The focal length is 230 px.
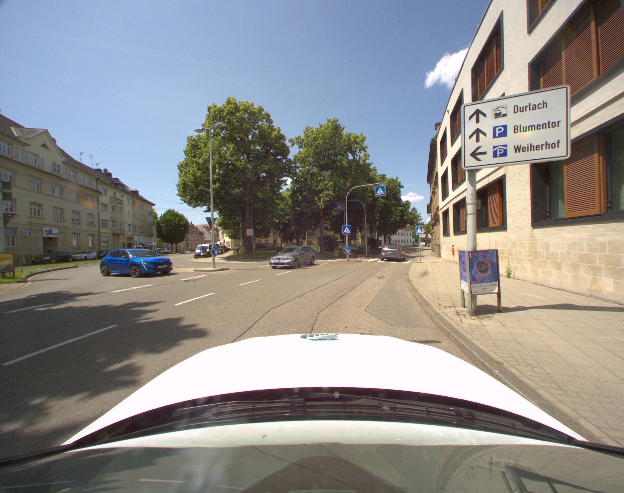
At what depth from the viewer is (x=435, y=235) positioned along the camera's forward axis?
3342cm

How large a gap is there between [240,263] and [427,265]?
14.9 meters

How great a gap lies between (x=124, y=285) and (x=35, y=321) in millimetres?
4371

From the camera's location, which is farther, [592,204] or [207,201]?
[207,201]

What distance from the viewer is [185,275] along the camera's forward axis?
38.5ft

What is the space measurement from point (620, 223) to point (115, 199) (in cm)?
6504

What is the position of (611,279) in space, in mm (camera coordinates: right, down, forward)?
(6270, 729, 4956)

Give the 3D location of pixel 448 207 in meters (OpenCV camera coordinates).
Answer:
(10.14, -2.87, 17.95)

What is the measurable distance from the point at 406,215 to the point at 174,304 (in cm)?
5090

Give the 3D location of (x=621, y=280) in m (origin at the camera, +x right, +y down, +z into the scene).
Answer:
(6.24, 0.71, 4.78)

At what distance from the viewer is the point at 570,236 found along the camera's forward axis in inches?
233

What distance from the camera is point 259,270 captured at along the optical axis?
1365 cm

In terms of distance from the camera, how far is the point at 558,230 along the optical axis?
6357 millimetres

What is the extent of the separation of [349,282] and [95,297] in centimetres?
814

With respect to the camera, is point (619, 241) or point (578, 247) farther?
point (578, 247)

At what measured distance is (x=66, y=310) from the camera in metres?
5.48

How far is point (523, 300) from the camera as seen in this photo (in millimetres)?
5359

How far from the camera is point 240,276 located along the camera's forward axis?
11338 millimetres

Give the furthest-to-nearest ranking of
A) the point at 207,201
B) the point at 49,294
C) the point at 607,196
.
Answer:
1. the point at 207,201
2. the point at 49,294
3. the point at 607,196

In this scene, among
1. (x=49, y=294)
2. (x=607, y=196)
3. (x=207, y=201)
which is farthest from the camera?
(x=207, y=201)

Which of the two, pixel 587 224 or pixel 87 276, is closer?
pixel 587 224

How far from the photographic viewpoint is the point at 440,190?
21.7m

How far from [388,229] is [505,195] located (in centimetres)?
5868
